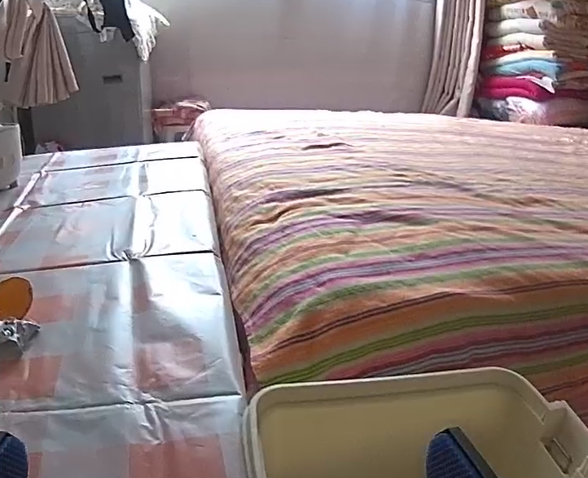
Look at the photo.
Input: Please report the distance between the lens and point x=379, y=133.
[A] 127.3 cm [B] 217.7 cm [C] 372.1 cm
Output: A
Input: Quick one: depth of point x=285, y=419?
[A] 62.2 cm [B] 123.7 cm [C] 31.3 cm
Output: C
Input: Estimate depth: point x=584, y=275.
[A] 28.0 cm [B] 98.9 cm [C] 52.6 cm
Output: C
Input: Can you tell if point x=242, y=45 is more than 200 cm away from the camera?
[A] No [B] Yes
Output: B
